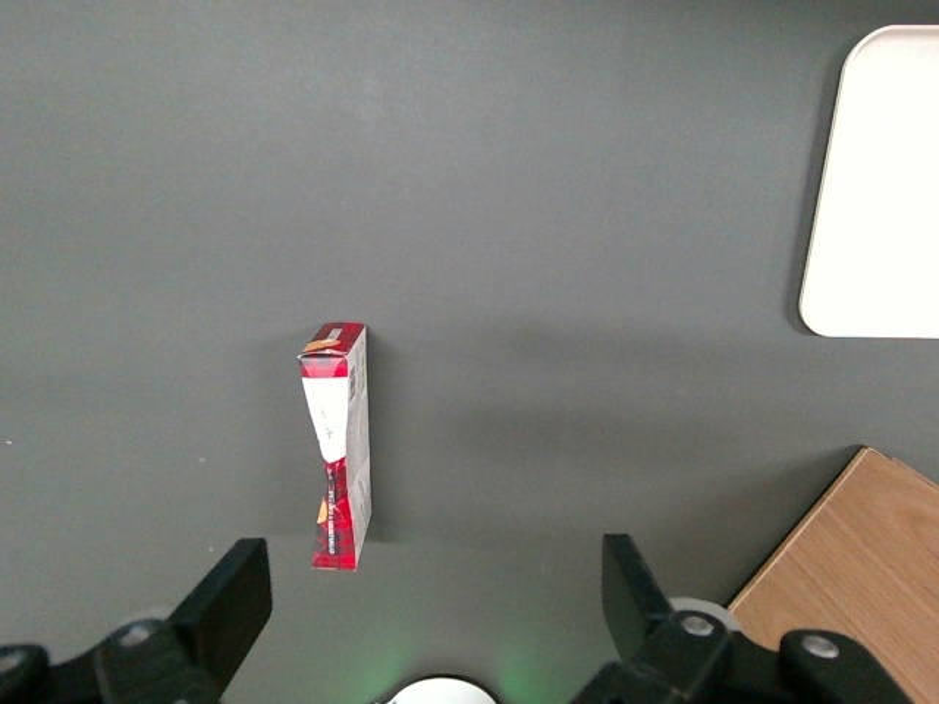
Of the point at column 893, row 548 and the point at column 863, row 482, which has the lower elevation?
The point at column 863, row 482.
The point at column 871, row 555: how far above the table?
About 97 mm.
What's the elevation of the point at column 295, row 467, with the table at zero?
About 0 mm.
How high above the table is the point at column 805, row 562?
About 49 mm.
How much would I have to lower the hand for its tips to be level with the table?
About 399 mm.
